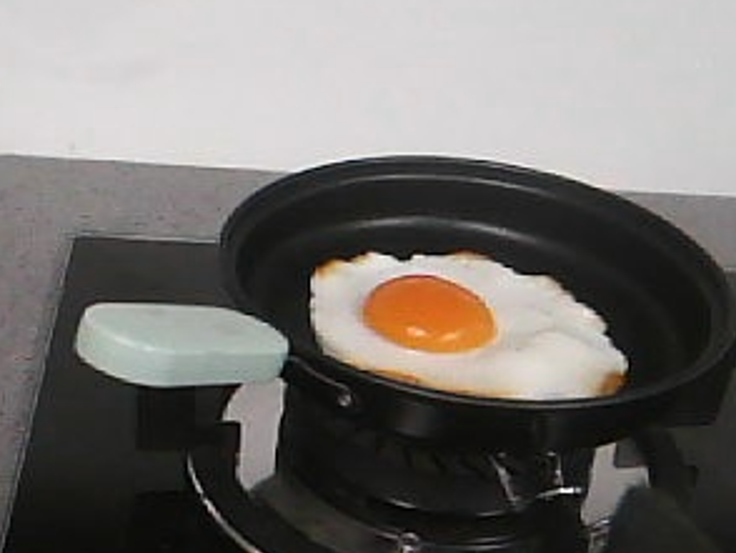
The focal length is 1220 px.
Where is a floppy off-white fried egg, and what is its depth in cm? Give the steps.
Position in the image: (451, 324)
Endpoints: (311, 312), (603, 334)
Span in pixels = sqrt((603 - 311)^2 + (334 - 312)^2) = 293 px
Physical span: about 9.4 cm
Distance from the camera = focal length * physical span / span in pixels = 1220 * 9.4 / 293 = 39.1 cm
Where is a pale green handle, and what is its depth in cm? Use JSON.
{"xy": [141, 344], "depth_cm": 29.2}
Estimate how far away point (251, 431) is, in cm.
44.1
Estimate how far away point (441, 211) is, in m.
0.474
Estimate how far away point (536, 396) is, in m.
0.366
